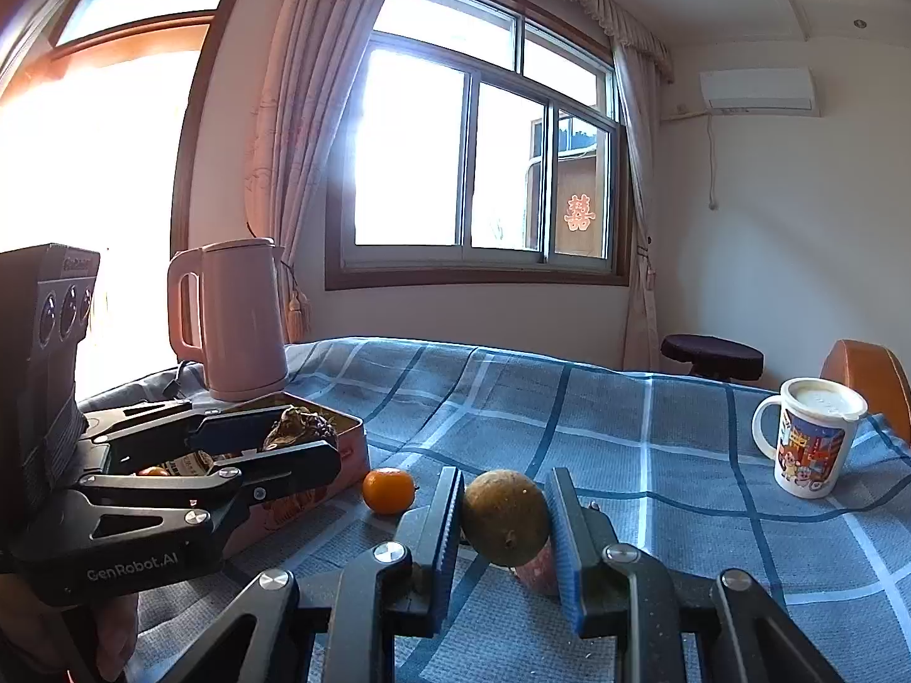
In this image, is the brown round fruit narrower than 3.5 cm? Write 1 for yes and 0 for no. 1
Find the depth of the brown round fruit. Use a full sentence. The brown round fruit is at a depth of 9.8 cm.
